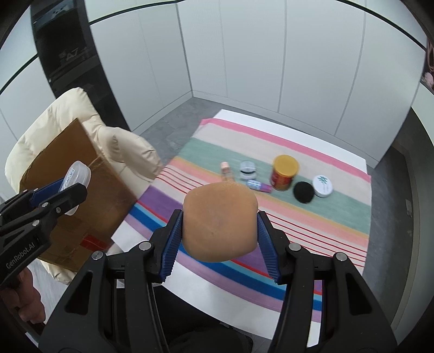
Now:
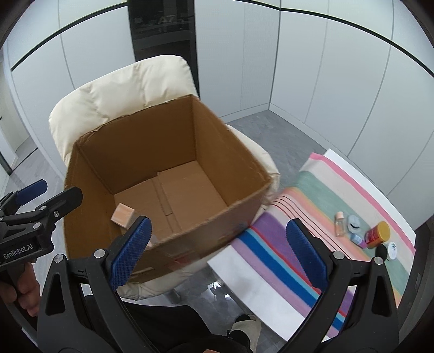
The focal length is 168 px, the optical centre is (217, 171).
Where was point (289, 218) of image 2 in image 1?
[169, 184]
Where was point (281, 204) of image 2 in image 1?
[162, 175]
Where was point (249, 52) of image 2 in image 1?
[153, 52]
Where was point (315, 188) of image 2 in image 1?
[197, 150]
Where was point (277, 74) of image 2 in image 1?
[189, 61]
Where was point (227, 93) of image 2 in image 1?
[144, 96]
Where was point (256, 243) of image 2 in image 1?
[141, 213]
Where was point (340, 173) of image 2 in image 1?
[232, 127]
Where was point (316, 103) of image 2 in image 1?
[230, 74]
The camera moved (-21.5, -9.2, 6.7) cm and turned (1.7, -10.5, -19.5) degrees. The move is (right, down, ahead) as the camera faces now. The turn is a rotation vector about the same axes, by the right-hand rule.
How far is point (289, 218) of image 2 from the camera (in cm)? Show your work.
Match in image 1: (169, 184)
Lens distortion: too large to triangulate
Estimated depth ~ 34.6 cm
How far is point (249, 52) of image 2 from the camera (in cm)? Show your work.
Match in image 1: (153, 52)
Lens distortion: too large to triangulate
Estimated depth ~ 100.3 cm
